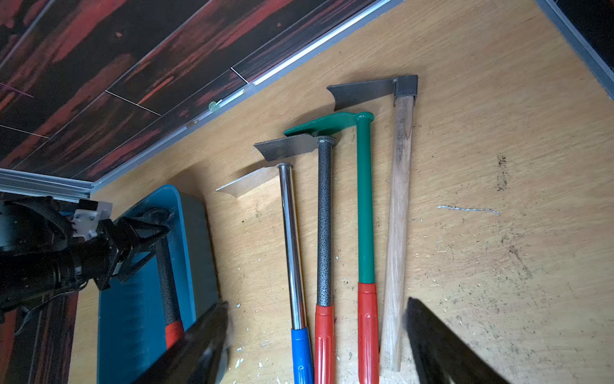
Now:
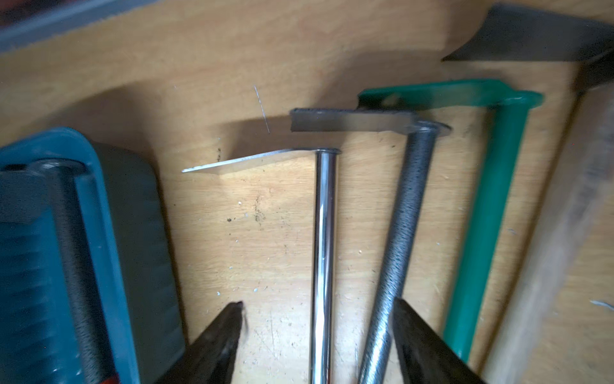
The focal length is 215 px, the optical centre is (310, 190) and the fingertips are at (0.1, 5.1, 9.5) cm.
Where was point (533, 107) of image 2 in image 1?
[370, 118]
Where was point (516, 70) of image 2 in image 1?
[368, 105]
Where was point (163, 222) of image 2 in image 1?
[208, 233]
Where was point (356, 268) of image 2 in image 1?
[312, 228]
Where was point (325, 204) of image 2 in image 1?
[285, 191]
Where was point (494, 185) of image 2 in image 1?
[361, 158]
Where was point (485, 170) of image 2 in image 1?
[357, 153]
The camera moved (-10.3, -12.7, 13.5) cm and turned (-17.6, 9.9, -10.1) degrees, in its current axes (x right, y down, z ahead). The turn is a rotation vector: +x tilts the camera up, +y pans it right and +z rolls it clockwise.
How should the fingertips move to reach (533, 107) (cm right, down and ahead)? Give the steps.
In image 1: (370, 118)
Lens distortion: small
Corrected for the turn = (370, 118) rotated by (17.6, -9.9, 10.1) degrees = (357, 49)
Shift in x = 357 - 533 = -176 px
Pixels from centre = 357 - 310 = 47 px
Depth = (focal length * move right - pixels from centre * move ahead) / shift = (215 * (-10.3) - 47 * 13.5) / (-176) = (-2214.5 - 634.5) / (-176) = -2849 / (-176) = 16.2 cm
Right of the camera ≈ 16.8 cm
Down from the camera ≈ -5.8 cm
Offset = (right, down, depth) - fingertips = (16.8, -5.8, 16.2) - (0.1, 5.1, 9.5) = (16.7, -10.9, 6.7) cm
Would closing now pinch that exact spot? no
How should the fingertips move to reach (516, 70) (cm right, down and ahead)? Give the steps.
In image 1: (368, 105)
Lens distortion: small
Corrected for the turn = (368, 105) rotated by (17.6, -9.9, 10.1) degrees = (359, 32)
Shift in x = 359 - 516 = -157 px
Pixels from centre = 359 - 310 = 49 px
Depth = (focal length * move right - pixels from centre * move ahead) / shift = (215 * (-10.3) - 49 * 13.5) / (-157) = (-2214.5 - 661.5) / (-157) = -2876 / (-157) = 18.3 cm
Right of the camera ≈ 17.6 cm
Down from the camera ≈ -9.5 cm
Offset = (right, down, depth) - fingertips = (17.6, -9.5, 18.3) - (0.1, 5.1, 9.5) = (17.5, -14.6, 8.8) cm
Would closing now pinch that exact spot? no
